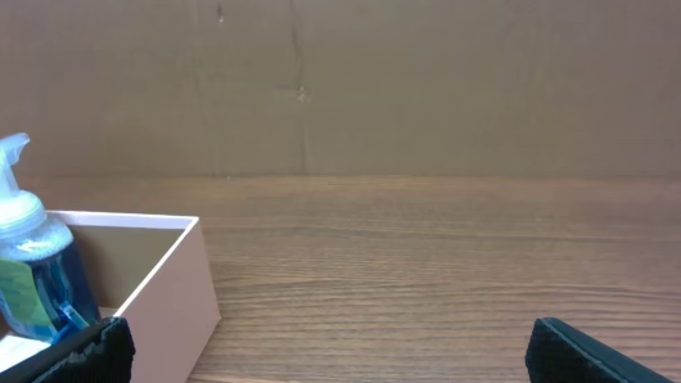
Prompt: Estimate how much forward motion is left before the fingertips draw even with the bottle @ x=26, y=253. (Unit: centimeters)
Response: 18.1 cm

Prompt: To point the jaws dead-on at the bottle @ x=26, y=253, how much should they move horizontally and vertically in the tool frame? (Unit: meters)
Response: Left by 0.218 m, then down by 0.096 m

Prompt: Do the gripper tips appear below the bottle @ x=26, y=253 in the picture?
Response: Yes

